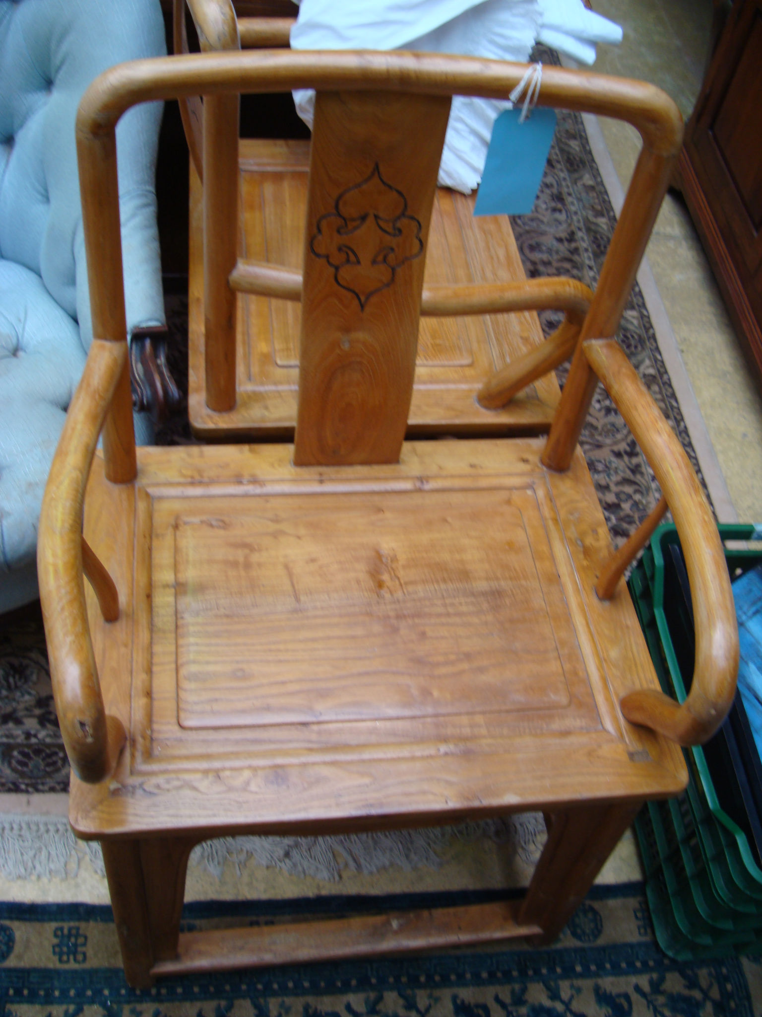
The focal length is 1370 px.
Q1. The blue paper tag @ column 515, row 163 — how wide is it in reality? Measure in feet.
A1. approx. 0.2 ft

Q2. The chair back post @ column 108, row 288 — how wide is it in reality? Measure in feet.
A2. approx. 0.1 ft

Q3. Is the curved armrest @ column 65, row 574's width under 0.2 ft?
A3. yes

